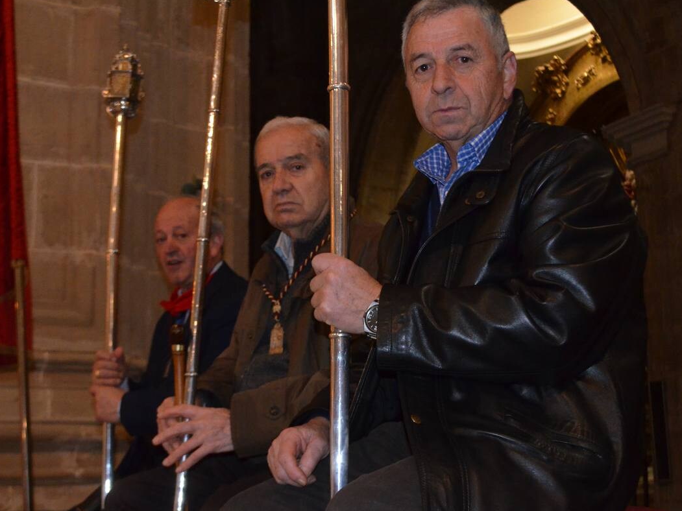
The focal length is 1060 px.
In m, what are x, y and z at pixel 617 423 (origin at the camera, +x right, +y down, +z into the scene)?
(0.50, 0.31, 1.94)

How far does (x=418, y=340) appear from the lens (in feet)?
6.45

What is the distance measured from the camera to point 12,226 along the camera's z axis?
4108 mm

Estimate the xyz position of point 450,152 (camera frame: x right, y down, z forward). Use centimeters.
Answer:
(25, -24, 246)

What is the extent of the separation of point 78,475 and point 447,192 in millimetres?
2624

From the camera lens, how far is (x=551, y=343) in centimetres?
191

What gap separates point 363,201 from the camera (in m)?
13.1

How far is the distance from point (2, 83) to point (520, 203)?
2.82m

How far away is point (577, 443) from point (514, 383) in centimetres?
17

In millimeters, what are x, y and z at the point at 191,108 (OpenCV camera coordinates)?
(-714, -700, 5052)

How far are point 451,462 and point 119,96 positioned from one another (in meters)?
2.65

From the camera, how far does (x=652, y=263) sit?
970cm

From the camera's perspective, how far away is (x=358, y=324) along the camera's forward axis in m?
2.07

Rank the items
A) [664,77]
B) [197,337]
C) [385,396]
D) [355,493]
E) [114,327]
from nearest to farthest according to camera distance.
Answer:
[355,493], [385,396], [197,337], [114,327], [664,77]

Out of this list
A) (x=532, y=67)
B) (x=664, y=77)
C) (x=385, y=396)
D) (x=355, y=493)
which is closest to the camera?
(x=355, y=493)

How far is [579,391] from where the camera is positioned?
1.98 meters

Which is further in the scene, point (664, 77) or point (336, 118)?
point (664, 77)

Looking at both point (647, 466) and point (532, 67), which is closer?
point (647, 466)

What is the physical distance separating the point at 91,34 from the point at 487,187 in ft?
10.1

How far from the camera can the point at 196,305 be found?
332 cm

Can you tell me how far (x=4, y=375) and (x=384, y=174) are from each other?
9.25 meters

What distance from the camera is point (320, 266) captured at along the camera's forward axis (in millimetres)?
2105

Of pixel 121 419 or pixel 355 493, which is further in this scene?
pixel 121 419
